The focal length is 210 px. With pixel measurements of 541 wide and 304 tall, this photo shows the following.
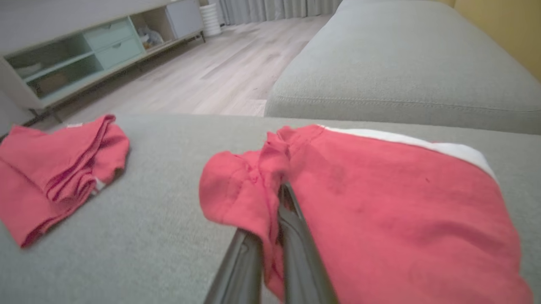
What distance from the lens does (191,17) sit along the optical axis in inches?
93.13

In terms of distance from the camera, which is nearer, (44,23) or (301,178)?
(301,178)

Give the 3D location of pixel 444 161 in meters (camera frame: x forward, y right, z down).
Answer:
(0.142, 0.122, -0.005)

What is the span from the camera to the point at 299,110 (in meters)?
0.459

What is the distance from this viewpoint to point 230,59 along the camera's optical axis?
1936mm

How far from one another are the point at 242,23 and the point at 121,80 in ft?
7.279

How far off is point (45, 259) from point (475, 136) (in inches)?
19.26

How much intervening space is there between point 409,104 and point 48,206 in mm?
556

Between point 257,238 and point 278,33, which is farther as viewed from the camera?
point 278,33

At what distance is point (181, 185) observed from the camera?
0.230 metres

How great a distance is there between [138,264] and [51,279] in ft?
0.285

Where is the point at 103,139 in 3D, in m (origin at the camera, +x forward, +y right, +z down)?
(0.299, -0.245, -0.043)

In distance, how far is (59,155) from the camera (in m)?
0.259

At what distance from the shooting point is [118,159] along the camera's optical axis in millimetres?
265

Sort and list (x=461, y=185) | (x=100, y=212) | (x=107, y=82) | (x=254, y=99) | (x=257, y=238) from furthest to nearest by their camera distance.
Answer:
(x=107, y=82)
(x=254, y=99)
(x=100, y=212)
(x=461, y=185)
(x=257, y=238)

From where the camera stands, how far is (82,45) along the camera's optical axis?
1.558m

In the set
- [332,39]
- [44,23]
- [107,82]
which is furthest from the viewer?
[107,82]

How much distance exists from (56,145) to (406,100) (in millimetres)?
557

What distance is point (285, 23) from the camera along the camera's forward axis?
110.51 inches

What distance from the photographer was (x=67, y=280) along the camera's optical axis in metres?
0.169

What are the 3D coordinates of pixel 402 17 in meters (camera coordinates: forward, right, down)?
(0.705, 0.462, -0.534)

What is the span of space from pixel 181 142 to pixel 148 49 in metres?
2.422

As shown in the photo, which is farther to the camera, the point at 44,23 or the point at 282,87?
the point at 44,23
